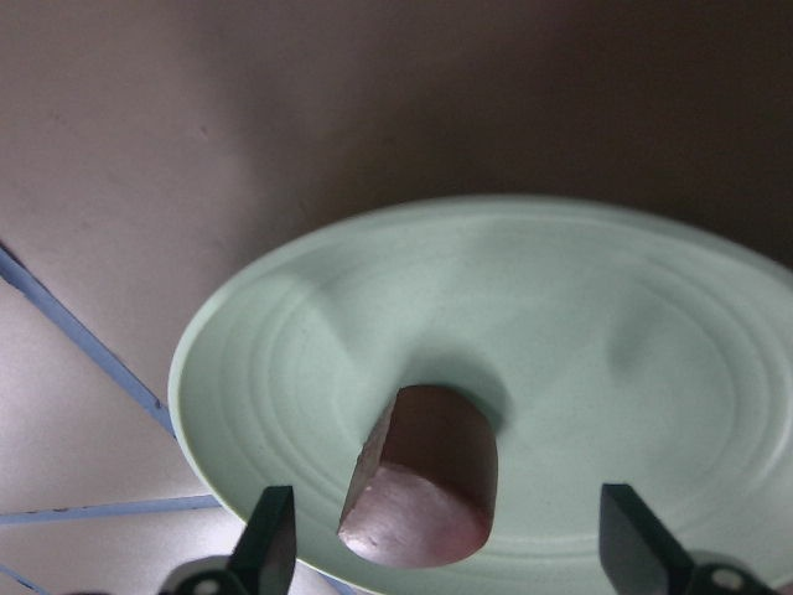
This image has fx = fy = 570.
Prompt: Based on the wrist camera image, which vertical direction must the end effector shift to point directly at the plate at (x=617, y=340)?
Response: up

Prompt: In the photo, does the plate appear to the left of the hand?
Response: no

